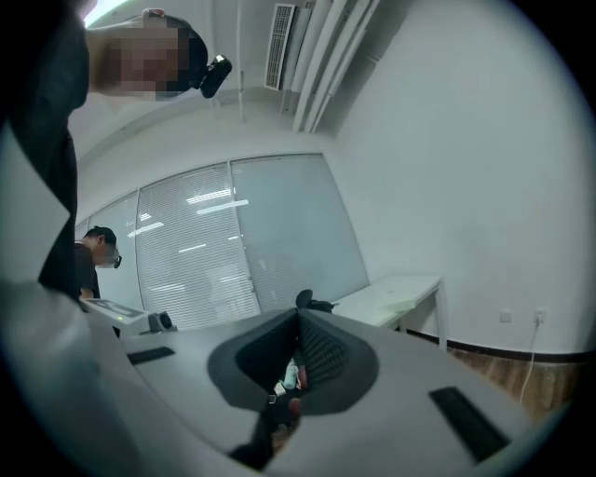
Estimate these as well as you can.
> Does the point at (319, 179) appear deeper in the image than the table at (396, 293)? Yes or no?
Yes
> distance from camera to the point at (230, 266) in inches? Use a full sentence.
The point at (230, 266) has a depth from the camera of 41.5 inches.
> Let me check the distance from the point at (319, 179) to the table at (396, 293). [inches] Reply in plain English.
Straight-line distance, the point at (319, 179) to the table at (396, 293): 49.8 inches.
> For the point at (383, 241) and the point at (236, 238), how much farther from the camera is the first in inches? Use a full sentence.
Compared with the point at (236, 238), the point at (383, 241) is farther from the lens by 9.4 inches.
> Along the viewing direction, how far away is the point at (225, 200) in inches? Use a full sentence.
The point at (225, 200) has a depth from the camera of 45.5 inches.
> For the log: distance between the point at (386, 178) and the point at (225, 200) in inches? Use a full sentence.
Measured point to point, the point at (386, 178) and the point at (225, 200) are 58.4 inches apart.
